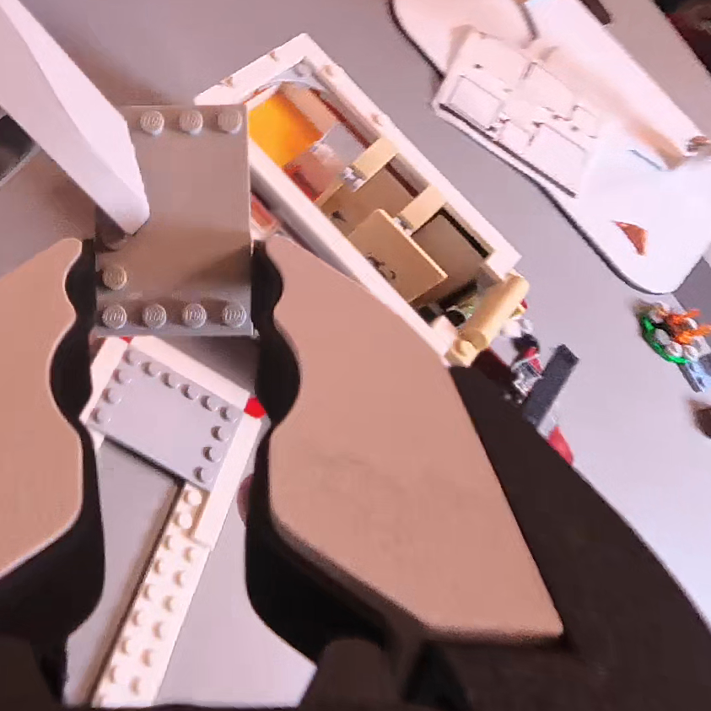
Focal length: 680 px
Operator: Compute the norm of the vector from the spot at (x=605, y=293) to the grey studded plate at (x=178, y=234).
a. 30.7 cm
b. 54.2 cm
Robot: a
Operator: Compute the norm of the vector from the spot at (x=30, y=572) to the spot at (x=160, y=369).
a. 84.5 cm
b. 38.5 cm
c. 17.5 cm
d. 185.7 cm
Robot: c
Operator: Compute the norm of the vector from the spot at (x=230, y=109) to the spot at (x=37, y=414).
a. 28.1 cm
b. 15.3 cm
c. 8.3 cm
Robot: c
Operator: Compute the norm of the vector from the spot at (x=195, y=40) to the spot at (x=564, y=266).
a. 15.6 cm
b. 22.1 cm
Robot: b
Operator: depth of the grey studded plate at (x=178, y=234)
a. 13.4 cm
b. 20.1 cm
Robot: a
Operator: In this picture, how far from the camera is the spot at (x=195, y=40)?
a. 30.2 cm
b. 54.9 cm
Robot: a
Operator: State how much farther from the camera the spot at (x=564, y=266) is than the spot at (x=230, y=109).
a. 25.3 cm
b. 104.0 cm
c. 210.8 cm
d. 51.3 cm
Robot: a
